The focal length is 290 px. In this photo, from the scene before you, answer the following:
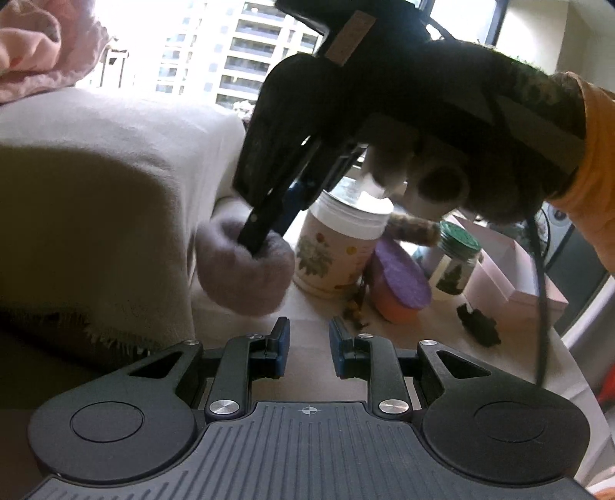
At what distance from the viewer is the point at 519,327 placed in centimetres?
36.8

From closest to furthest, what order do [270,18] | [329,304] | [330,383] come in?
[330,383] → [329,304] → [270,18]

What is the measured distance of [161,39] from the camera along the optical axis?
1.58m

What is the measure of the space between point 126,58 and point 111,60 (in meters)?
0.15

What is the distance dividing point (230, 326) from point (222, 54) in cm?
231.5

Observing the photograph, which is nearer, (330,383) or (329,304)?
(330,383)

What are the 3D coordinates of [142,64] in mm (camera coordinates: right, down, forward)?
(-1363, -1528, 1658)

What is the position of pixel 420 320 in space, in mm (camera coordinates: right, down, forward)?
(139, 86, 334)

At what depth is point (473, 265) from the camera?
347 millimetres

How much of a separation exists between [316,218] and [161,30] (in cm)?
244.3

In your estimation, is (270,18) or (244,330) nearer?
(244,330)

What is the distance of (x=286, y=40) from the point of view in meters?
1.80

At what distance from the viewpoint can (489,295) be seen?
36.8 centimetres

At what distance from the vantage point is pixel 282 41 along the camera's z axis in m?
1.80

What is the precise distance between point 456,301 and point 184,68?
7.925 ft

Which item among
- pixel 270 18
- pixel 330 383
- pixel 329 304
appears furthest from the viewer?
pixel 270 18

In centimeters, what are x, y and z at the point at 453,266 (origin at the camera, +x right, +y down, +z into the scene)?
(19.4, 1.9, 35.0)

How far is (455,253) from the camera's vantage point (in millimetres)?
345

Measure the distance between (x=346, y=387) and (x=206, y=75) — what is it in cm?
239.8

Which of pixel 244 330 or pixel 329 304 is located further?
pixel 329 304

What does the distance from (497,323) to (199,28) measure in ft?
8.26

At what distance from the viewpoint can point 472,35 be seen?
1748mm

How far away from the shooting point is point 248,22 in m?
1.65
